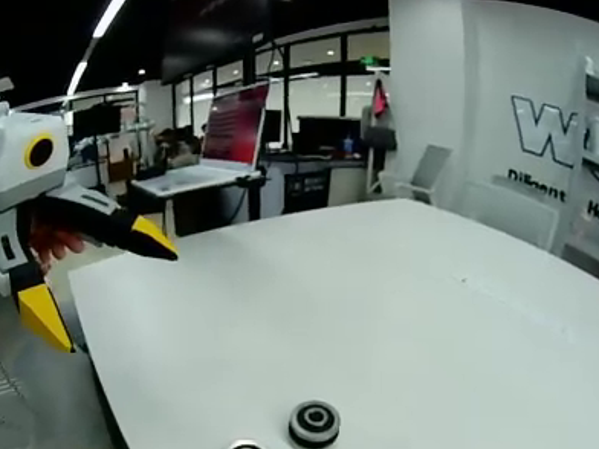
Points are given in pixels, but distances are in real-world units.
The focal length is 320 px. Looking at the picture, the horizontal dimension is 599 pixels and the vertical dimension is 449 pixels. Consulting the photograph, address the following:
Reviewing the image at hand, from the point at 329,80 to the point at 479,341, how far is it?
3817 mm

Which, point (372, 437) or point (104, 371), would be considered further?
point (104, 371)

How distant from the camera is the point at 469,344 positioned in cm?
36.3

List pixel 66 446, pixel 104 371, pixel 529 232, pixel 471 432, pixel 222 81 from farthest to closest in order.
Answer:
pixel 222 81 → pixel 529 232 → pixel 104 371 → pixel 471 432 → pixel 66 446

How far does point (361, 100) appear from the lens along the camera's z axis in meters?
3.441

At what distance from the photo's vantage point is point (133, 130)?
3736 millimetres

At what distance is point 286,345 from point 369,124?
2.495 meters

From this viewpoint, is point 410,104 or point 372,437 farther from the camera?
point 410,104

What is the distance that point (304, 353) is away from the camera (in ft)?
1.075

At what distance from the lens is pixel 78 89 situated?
12.324ft

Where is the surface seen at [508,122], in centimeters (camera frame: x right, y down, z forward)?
(155.4, -86.1, 199.8)

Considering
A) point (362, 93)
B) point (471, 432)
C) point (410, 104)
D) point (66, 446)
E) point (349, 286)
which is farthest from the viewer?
point (362, 93)

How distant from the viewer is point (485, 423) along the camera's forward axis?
0.236 meters

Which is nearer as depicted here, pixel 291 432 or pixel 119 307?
pixel 291 432

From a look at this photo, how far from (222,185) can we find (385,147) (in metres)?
2.062

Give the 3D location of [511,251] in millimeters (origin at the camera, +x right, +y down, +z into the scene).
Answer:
(611, 39, 792)

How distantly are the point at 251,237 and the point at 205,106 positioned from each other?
4.575 meters

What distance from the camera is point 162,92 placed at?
179.13 inches

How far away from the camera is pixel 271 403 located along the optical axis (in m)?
0.255

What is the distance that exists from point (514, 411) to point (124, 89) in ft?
17.921

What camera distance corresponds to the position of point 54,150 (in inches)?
7.40

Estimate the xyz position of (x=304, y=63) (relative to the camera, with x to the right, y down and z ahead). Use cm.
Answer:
(11.1, -211.5, 383.6)

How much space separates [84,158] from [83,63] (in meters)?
1.546
